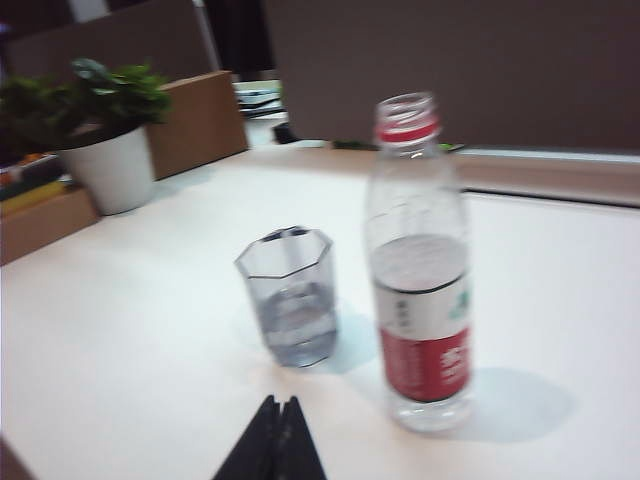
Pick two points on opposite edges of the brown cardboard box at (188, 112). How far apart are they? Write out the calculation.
Physical size: about 18.5 cm
Edges: (179, 80), (204, 164)
Size in pixels = sqrt((204 - 179)^2 + (164 - 80)^2) = 88 px
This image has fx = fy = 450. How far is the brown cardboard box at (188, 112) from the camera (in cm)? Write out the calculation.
Distance from the camera = focal length * physical size / size in pixels = 450 * 18.5 / 88 = 94.6 cm
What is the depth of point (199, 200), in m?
0.833
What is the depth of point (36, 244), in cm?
76.8
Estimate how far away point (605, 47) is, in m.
0.579
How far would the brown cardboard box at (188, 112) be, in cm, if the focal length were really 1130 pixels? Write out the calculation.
Distance from the camera = focal length * physical size / size in pixels = 1130 * 18.5 / 88 = 237.6 cm
